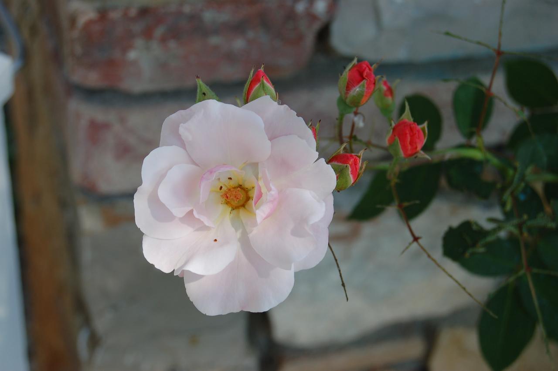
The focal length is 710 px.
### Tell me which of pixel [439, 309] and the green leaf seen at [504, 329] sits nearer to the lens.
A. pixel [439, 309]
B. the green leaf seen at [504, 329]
B

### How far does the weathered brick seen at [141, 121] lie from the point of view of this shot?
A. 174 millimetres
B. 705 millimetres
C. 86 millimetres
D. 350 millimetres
D

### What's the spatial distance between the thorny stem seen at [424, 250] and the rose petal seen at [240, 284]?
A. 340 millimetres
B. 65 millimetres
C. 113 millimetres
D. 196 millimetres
B

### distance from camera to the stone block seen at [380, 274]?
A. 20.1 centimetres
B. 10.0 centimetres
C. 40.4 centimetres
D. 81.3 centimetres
C

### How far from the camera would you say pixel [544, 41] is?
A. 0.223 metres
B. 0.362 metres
B

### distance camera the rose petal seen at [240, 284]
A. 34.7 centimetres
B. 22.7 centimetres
B

